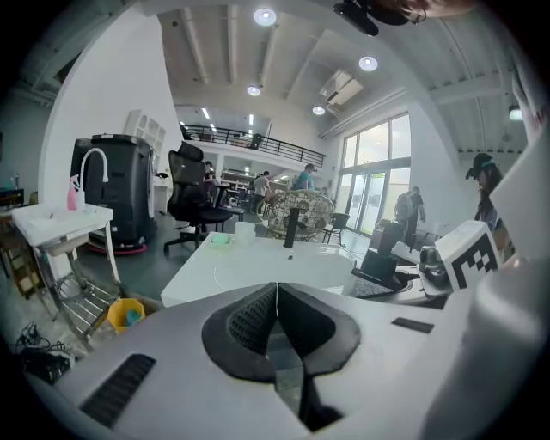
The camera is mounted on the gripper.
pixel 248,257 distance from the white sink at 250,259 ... 0.5 inches
